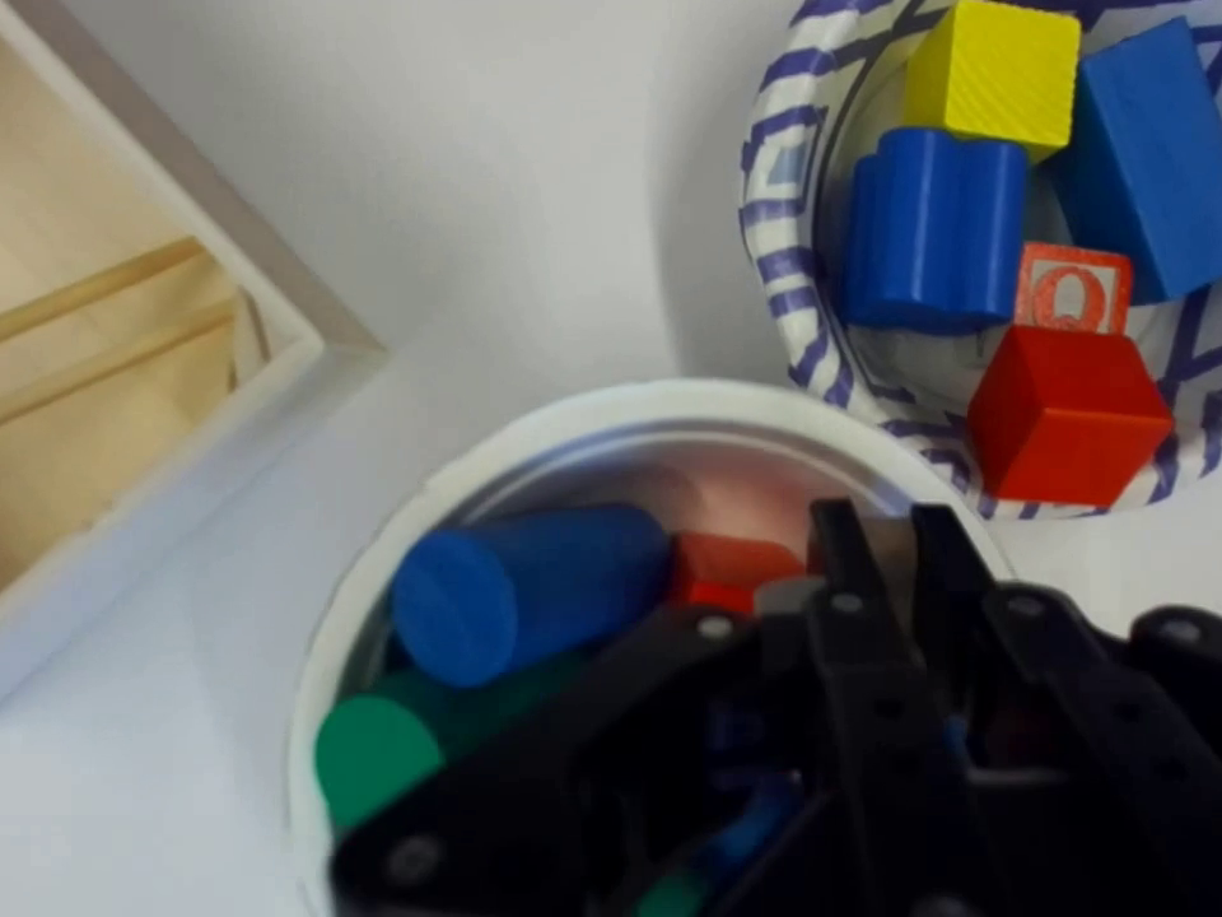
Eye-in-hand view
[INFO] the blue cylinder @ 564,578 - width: 0.027 metres
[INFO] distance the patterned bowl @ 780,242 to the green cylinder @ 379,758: 0.131 metres
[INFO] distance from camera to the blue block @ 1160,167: 0.219 metres
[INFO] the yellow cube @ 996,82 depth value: 0.211 metres
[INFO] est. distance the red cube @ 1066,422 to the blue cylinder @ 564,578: 0.109 metres
